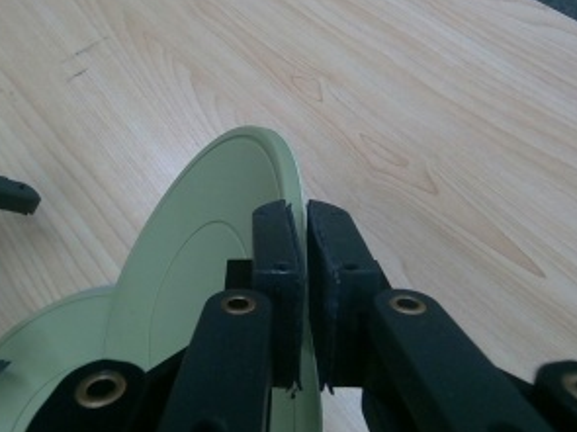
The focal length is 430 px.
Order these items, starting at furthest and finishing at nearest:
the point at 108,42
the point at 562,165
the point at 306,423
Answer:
the point at 108,42, the point at 562,165, the point at 306,423

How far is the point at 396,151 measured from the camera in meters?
0.277

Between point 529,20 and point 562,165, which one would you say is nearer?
point 562,165

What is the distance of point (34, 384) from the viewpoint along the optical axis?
0.211m

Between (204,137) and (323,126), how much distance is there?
8.1cm

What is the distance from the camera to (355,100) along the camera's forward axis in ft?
0.971

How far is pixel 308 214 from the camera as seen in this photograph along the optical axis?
0.112 meters

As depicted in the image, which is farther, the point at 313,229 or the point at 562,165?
the point at 562,165

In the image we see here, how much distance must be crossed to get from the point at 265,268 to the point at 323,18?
30.4cm

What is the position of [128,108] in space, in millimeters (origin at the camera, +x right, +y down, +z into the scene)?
(-115, -77, 296)

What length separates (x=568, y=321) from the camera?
23.1 cm

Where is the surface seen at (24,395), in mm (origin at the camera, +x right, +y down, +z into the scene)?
(-135, 92, 208)

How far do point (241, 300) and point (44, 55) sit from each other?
34.0cm

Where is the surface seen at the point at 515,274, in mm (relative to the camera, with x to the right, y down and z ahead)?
(124, 32, 242)

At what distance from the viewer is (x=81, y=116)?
0.294 meters

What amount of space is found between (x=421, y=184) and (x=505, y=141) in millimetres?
65

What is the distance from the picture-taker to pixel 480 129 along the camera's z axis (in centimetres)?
28.4

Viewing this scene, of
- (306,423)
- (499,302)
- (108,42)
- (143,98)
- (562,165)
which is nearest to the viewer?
(306,423)

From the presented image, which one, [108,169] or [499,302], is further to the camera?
[108,169]

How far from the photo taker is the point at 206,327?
0.066 m

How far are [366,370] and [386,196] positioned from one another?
0.194 meters

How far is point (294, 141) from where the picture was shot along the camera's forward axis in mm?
282
